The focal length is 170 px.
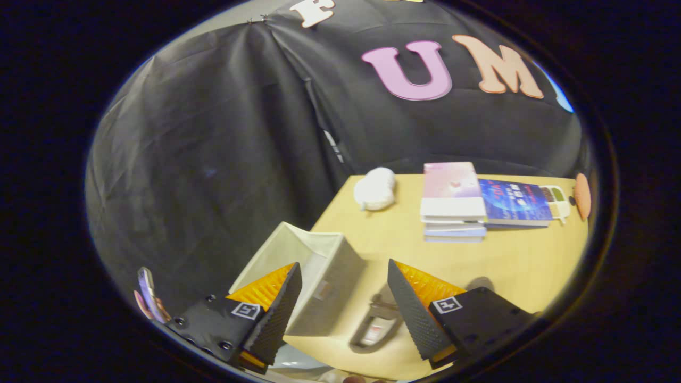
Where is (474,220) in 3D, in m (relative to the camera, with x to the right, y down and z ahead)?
(0.296, 0.058, 0.317)

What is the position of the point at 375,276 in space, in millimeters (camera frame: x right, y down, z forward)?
(74, 221, 385)

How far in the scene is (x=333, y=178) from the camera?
2.920ft

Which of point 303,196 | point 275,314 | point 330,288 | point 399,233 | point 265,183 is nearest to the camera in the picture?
point 275,314

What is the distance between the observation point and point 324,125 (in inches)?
29.12

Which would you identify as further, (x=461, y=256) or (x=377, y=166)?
(x=377, y=166)

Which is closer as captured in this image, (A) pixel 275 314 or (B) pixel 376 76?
(A) pixel 275 314

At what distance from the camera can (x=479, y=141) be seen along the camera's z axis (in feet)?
1.638

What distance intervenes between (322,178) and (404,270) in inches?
29.16

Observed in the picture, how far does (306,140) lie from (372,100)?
1.110ft

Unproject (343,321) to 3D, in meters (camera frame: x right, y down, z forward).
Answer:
(-0.004, 0.322, 0.305)

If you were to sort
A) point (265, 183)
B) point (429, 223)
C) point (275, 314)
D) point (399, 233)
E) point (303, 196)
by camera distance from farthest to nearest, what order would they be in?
point (303, 196) → point (265, 183) → point (399, 233) → point (429, 223) → point (275, 314)

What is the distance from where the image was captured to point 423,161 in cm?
70.8

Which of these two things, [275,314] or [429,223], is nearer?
[275,314]

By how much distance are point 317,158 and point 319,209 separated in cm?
28.1

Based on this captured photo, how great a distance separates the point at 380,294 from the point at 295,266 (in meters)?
0.301

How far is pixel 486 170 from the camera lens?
562 mm

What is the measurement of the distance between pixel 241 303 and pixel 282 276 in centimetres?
4.5

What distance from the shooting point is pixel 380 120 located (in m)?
0.646

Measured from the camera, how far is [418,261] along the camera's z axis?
377mm

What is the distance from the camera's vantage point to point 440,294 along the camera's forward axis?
0.076m

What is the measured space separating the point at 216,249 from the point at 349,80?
2.873ft

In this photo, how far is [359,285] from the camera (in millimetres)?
377
